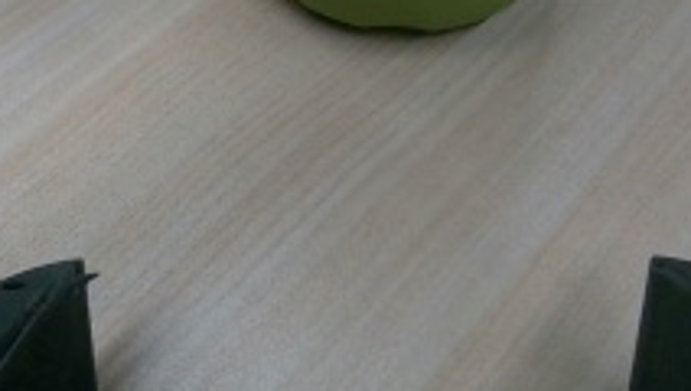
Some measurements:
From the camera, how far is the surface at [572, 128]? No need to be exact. 13 centimeters
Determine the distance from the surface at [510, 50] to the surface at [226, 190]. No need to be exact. 6 centimeters
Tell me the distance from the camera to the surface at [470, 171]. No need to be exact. 13 centimeters
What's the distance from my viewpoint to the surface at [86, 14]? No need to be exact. 14 centimeters
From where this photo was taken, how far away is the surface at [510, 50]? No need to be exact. 14 centimeters
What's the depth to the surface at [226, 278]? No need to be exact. 11 centimeters
